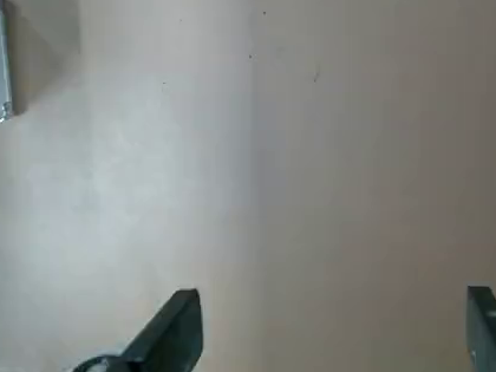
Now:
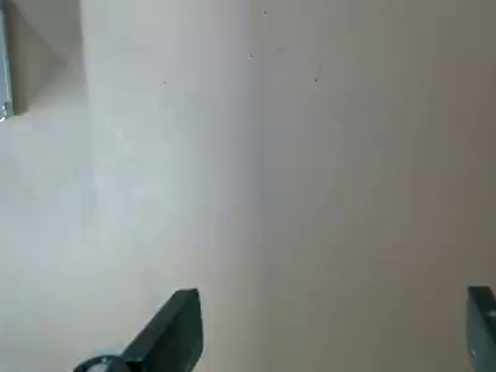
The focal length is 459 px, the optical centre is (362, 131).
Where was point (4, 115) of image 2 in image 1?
[3, 115]
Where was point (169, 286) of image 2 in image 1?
[168, 286]
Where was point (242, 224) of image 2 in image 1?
[241, 224]
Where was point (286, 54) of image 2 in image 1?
[284, 54]
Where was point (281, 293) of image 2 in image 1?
[280, 293]
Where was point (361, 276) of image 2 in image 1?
[360, 276]
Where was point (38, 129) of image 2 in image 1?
[37, 129]
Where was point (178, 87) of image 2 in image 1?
[177, 87]
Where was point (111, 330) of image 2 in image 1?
[110, 329]
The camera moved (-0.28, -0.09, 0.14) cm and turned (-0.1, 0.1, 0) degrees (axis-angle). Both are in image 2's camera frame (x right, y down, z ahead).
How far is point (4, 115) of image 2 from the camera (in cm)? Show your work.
Same point in image 1: (3, 115)
Lens distortion: too large to triangulate
Depth ≈ 57.0 cm
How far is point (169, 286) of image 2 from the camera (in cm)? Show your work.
Same point in image 1: (168, 286)
Lens distortion: small
Without the rotation = (168, 286) rotated by (0.1, -0.1, 0) degrees = (167, 285)
Parallax in x = 167 - 169 = -2 px, too small to triangulate
Depth ≈ 62.4 cm
